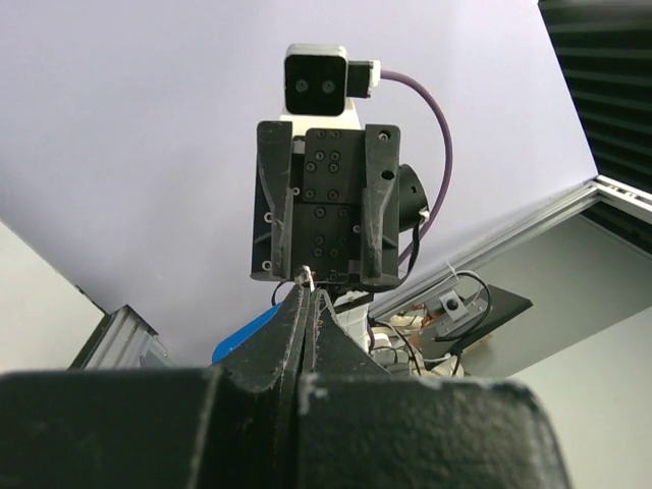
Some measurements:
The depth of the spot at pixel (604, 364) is 223.5cm.
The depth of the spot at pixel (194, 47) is 61.5cm.
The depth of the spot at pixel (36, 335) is 59.7cm.
